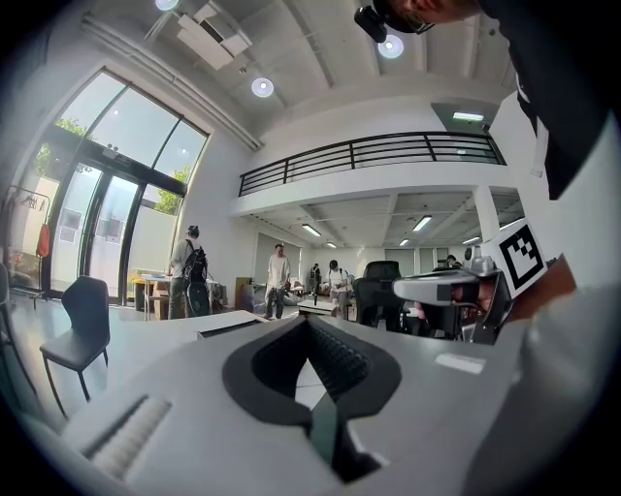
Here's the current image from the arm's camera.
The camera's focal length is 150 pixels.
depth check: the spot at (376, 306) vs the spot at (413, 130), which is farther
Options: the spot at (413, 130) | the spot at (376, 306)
the spot at (413, 130)
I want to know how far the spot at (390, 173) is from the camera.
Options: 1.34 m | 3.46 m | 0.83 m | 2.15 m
2.15 m
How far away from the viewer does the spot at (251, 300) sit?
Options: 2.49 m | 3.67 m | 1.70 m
3.67 m
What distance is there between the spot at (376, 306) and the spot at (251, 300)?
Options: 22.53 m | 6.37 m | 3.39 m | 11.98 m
3.39 m
